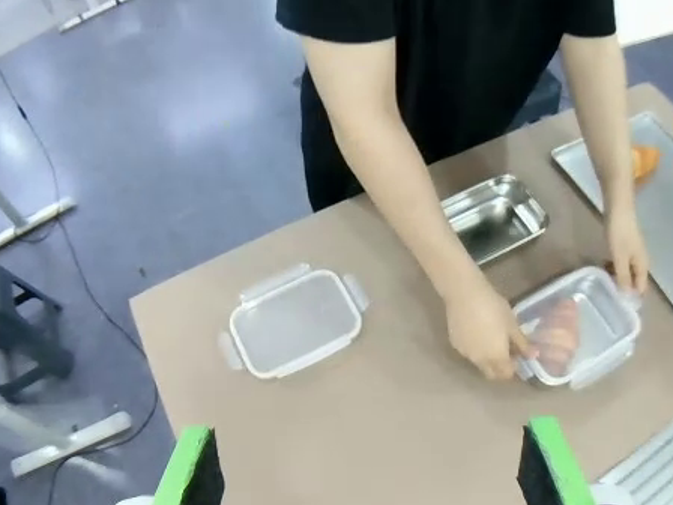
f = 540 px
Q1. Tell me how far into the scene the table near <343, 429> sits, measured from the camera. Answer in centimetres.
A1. 74.1

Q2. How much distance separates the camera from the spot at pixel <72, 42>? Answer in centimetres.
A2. 277.5

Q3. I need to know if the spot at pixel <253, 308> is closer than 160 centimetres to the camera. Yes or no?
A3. yes

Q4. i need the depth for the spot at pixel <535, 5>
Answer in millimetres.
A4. 682

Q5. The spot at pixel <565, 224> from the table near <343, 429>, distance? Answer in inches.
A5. 20.3

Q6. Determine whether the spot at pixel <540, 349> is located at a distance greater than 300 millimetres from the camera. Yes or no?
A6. yes

